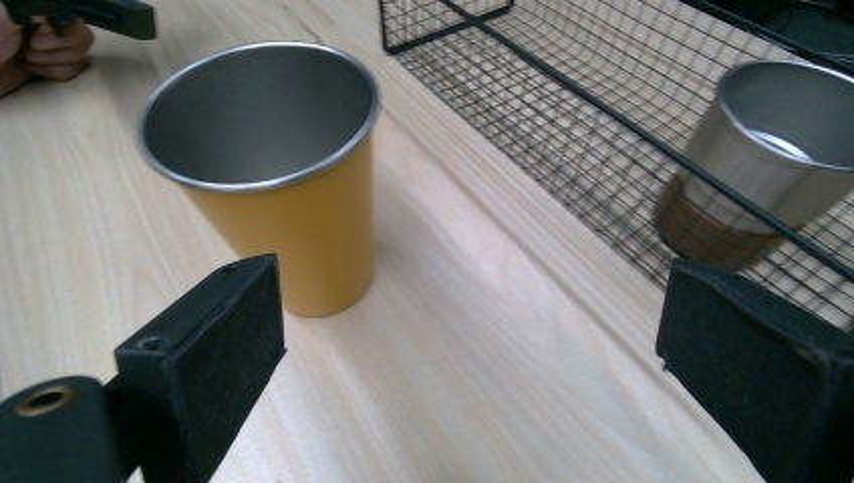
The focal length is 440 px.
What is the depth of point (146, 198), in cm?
28.0
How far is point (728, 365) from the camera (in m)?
0.07
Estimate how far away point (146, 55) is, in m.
0.38
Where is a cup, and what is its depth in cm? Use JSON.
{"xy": [258, 117], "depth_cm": 20.0}
